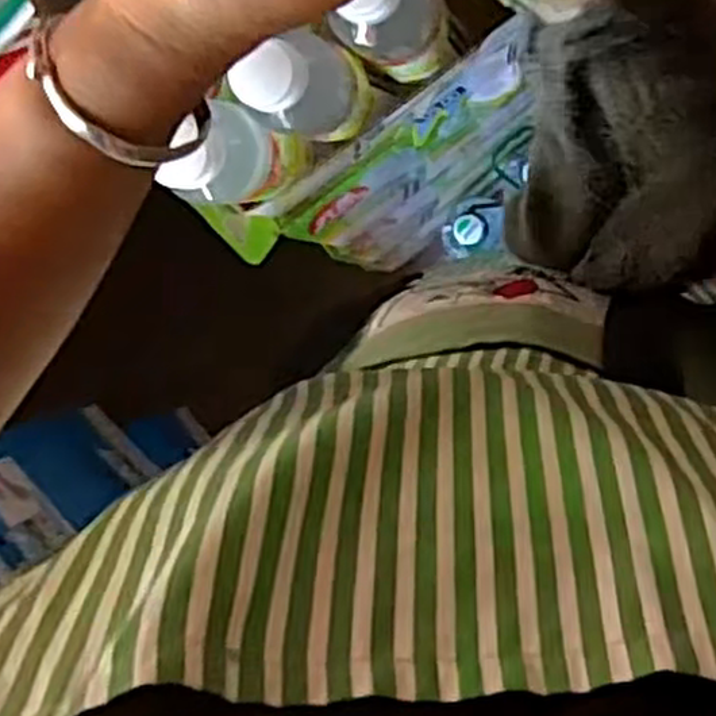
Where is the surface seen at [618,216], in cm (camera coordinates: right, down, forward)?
(12.2, -6.6, 42.8)

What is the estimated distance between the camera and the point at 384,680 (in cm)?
21.5

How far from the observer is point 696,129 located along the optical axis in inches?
14.80

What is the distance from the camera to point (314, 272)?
1241 mm

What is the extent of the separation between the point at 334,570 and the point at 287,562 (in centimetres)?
1.2

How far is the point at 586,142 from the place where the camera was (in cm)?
41.6

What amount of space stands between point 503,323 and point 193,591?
0.212m

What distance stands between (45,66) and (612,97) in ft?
0.783

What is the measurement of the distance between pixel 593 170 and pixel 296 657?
0.280 metres

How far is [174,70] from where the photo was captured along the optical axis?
27.3cm

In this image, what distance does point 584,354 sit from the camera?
373 mm

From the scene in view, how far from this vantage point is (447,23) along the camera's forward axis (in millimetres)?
595

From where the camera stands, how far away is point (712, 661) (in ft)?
0.665

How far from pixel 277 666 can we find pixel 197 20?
168 millimetres

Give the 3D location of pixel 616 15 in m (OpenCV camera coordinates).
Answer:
(0.115, -0.153, 0.395)

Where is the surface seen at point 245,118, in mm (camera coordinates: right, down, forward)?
(-67, -146, 572)

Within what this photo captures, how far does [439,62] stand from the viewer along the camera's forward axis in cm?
61.4
